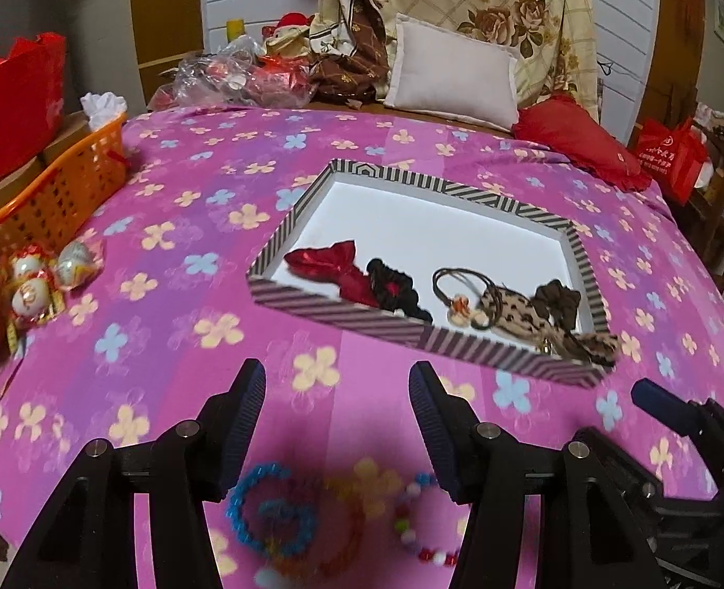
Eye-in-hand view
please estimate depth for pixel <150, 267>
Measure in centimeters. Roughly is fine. 29 centimeters.
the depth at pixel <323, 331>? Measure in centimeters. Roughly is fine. 26 centimeters.
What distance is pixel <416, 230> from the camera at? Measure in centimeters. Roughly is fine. 36 centimeters.
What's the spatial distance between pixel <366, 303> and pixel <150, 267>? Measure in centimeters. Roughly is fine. 24 centimeters.
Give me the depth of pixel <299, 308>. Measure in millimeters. 258 millimeters.
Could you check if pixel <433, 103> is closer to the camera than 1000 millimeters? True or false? True.
